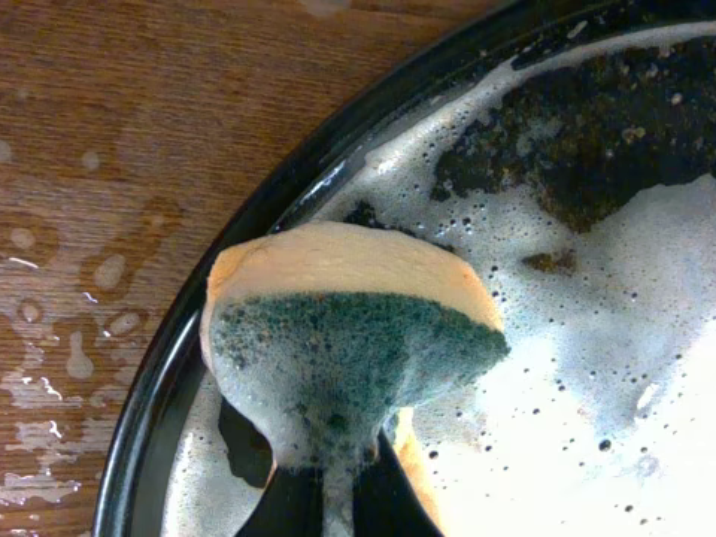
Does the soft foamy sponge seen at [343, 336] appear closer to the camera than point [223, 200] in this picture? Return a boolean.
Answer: true
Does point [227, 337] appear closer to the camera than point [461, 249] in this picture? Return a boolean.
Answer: true
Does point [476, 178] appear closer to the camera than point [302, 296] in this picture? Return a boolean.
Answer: false
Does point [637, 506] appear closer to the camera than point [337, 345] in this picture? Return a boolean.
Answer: false
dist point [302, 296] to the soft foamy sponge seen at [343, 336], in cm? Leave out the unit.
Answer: 0.9
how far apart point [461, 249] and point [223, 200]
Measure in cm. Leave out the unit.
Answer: 6.6
